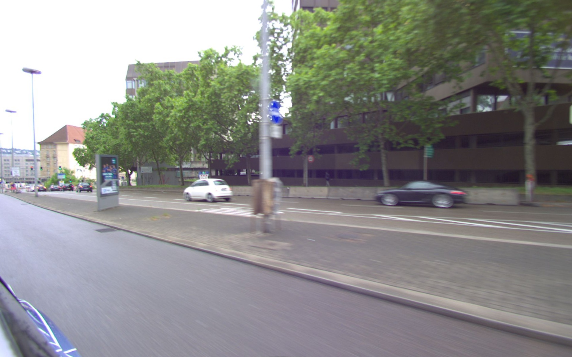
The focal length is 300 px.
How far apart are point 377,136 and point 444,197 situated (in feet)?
34.8

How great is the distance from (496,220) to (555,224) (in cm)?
141

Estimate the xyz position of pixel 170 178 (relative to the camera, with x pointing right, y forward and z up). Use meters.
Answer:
(-21.90, 58.80, -0.26)

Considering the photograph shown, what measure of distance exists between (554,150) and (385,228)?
63.1 ft

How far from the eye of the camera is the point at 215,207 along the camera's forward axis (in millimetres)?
15659

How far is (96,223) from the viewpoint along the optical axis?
10.7m

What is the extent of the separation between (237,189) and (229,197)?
0.86m

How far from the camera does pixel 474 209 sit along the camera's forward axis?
12937mm

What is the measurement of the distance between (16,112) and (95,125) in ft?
38.3

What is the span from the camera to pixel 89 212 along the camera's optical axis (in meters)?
14.3

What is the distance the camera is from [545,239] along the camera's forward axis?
6.21 metres

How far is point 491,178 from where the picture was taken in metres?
28.9

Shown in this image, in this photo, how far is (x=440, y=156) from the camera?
956 inches

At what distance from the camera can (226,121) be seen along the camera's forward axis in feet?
123

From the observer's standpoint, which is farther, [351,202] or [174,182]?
[174,182]

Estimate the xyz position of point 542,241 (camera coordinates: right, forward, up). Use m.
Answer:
(5.31, 6.04, -1.27)

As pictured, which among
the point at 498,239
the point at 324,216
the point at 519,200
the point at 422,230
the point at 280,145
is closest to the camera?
the point at 498,239

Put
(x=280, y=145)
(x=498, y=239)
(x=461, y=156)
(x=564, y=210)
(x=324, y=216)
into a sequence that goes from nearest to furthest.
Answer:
(x=498, y=239), (x=324, y=216), (x=564, y=210), (x=461, y=156), (x=280, y=145)

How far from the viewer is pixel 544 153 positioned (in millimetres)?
19847

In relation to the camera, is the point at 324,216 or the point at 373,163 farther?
the point at 373,163

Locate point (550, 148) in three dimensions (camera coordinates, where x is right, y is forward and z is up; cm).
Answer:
(1777, 1959, 187)

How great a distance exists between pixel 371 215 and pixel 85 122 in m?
68.8

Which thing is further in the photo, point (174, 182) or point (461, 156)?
point (174, 182)
